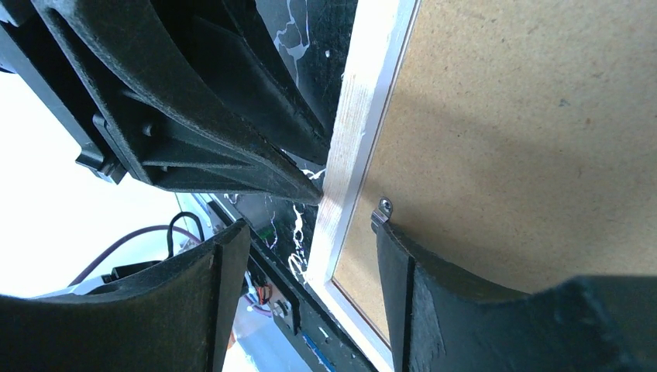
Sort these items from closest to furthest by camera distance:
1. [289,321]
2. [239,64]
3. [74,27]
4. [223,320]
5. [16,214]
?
[74,27], [223,320], [239,64], [289,321], [16,214]

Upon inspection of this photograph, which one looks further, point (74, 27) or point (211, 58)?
point (211, 58)

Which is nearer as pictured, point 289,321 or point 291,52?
point 291,52

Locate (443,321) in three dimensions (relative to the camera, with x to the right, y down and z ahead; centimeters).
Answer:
(2.3, 2.7, 6.8)

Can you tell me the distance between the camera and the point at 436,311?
72 mm

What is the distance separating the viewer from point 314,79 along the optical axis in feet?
0.54

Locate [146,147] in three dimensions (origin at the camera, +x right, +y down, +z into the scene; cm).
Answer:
(-7.1, -1.6, 13.1)

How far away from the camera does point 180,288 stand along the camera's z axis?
3.14 inches

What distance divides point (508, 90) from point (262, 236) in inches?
11.01

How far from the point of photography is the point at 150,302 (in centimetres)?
6.6

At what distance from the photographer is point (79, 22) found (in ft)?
0.24

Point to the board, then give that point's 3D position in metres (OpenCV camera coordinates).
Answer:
(527,116), at (0.051, -0.019, 0.086)

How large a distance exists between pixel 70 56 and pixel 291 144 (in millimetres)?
96

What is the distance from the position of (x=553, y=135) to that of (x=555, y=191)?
1.5 centimetres

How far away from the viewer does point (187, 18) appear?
12.2 centimetres

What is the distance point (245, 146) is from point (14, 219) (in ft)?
1.92

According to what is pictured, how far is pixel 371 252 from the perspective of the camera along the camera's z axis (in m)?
0.17

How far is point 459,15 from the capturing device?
0.290 feet
